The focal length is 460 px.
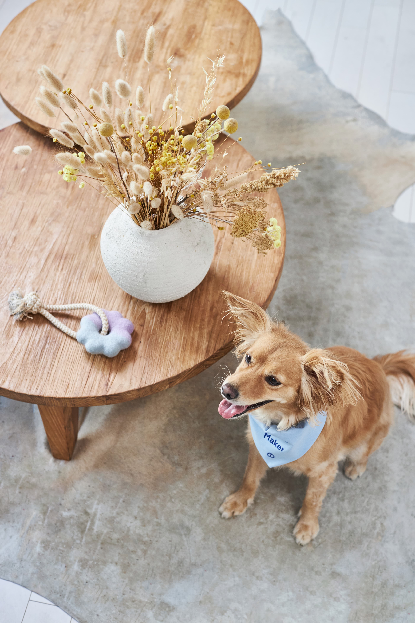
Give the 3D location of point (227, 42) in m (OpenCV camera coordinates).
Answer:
(0.09, -1.15, 1.98)

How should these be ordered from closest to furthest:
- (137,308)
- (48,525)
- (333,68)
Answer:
1. (137,308)
2. (48,525)
3. (333,68)

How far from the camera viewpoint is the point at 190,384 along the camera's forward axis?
196cm

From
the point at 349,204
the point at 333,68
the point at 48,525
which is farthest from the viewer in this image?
the point at 333,68

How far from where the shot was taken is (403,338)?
2.11 m

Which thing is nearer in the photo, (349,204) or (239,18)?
(239,18)

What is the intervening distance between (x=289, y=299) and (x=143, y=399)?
32.8 inches

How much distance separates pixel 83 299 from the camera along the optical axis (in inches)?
54.5

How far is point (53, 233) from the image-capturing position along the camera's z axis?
1517 mm

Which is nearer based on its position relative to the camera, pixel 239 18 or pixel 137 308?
pixel 137 308

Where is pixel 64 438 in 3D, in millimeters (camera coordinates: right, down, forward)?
(-510, 452, 1649)

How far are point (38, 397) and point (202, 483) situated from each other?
0.80 meters

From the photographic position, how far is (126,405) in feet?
6.25

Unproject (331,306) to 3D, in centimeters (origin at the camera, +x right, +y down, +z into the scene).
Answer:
(59, -2, 220)

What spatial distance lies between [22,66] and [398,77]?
2390 millimetres

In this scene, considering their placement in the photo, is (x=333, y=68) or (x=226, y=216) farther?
(x=333, y=68)

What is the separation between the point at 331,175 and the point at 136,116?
6.02ft

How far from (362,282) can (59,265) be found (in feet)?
4.86

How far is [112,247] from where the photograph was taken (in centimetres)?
122

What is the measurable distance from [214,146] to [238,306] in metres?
0.81

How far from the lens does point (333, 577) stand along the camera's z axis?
5.19 feet

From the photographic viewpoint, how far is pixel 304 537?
162cm

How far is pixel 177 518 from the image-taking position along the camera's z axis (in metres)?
1.67
